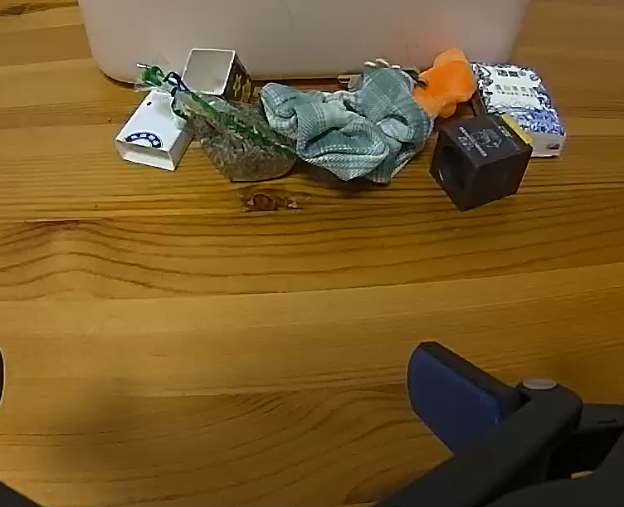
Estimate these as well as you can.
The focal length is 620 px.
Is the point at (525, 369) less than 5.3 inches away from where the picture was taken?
no
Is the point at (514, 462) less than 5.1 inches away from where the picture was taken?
yes
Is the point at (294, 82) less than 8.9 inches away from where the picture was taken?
no
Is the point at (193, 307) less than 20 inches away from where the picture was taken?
yes
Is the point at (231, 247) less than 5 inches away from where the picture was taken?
no
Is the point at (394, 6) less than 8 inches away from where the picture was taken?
no
